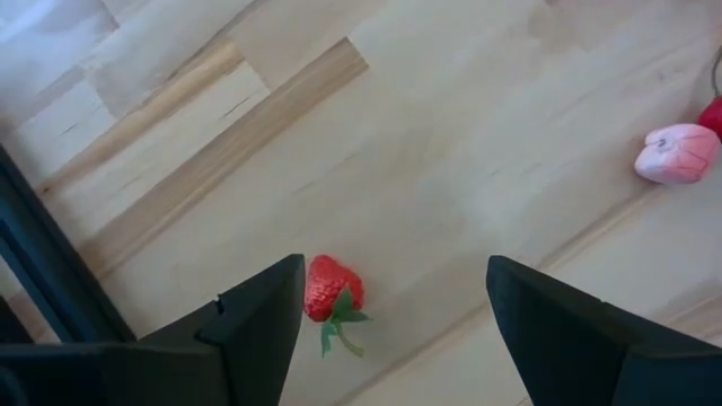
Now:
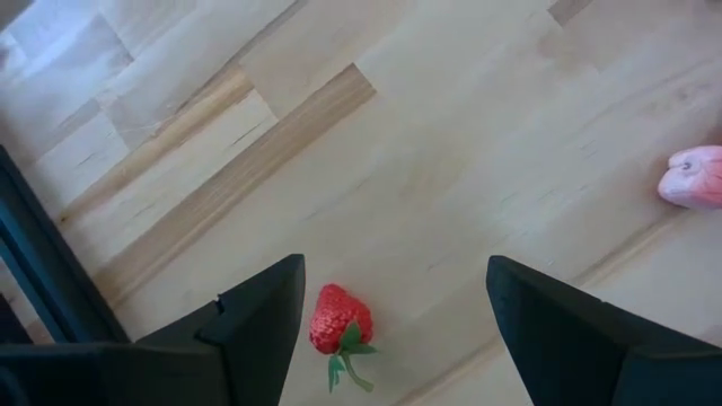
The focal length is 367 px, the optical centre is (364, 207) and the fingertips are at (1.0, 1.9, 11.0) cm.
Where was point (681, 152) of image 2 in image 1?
[657, 130]
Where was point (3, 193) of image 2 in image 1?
out of view
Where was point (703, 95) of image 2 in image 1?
[680, 77]
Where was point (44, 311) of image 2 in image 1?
[32, 288]
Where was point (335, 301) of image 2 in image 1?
[327, 271]
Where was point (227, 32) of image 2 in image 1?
[217, 1]
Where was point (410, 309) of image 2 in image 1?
[398, 279]
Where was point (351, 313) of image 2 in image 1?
[342, 281]
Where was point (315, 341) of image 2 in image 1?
[308, 308]
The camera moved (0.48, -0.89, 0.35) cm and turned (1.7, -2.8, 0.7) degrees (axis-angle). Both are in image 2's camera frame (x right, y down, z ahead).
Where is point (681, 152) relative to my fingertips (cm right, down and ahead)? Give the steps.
In image 1: (657, 130)
Lens distortion: small, but the point shifts too little to triangulate reliably
Estimated depth ~ 17.3 cm
Right of the camera ~ 15.2 cm
Down from the camera ~ -2.6 cm
From the fingertips = (right, down, depth) - fingertips = (15.2, -2.6, 17.3) - (1.0, 1.9, 11.0) = (14.2, -4.5, 6.3) cm
Would closing now pinch that exact spot? no
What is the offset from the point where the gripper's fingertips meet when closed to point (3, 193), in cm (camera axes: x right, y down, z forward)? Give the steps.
In image 1: out of view, so can't triangulate
Estimated depth ~ 21.7 cm
Right of the camera ~ -21.6 cm
Down from the camera ~ -0.8 cm
From the fingertips = (right, down, depth) - fingertips = (-21.6, -0.8, 21.7) - (1.0, 1.9, 11.0) = (-22.6, -2.7, 10.7) cm
Would closing now pinch that exact spot? no
